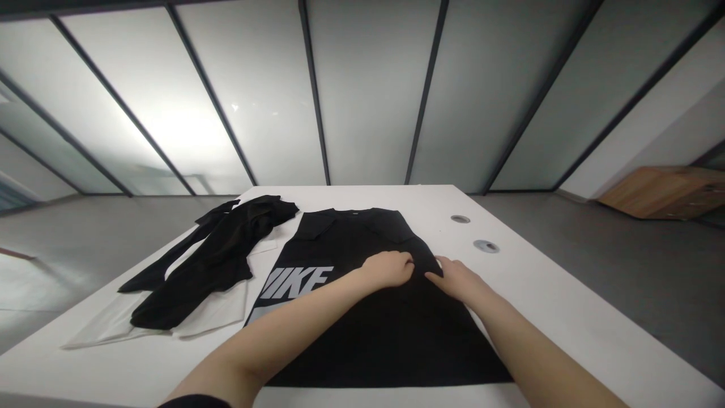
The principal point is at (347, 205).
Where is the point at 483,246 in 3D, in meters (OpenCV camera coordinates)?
(0.438, 0.175, 0.566)

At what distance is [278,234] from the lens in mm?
659

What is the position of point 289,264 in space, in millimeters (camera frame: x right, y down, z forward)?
(-170, 232, 520)

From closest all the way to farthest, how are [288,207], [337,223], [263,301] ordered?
[263,301] → [337,223] → [288,207]

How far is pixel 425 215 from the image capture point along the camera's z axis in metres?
0.73

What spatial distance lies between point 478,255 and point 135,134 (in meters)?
3.45

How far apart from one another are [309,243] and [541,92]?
253.3 centimetres

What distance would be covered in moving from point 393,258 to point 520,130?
255.8 cm

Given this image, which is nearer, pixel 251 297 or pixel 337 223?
pixel 251 297

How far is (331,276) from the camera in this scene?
47.6 cm

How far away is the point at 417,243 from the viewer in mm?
574

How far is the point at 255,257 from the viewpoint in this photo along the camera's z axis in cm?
55.5

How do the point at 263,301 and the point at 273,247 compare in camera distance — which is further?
the point at 273,247

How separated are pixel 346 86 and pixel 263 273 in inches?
77.18

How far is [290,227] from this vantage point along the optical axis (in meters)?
0.69

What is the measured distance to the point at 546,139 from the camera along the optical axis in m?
1.95

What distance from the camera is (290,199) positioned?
35.97 inches

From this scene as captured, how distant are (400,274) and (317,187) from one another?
84.7cm

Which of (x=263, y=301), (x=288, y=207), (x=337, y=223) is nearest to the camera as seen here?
(x=263, y=301)

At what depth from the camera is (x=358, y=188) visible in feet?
3.42

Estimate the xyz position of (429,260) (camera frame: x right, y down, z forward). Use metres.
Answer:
(0.232, 0.207, 0.495)

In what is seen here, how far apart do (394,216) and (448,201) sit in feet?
1.07

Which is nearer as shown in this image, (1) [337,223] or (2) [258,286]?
(2) [258,286]
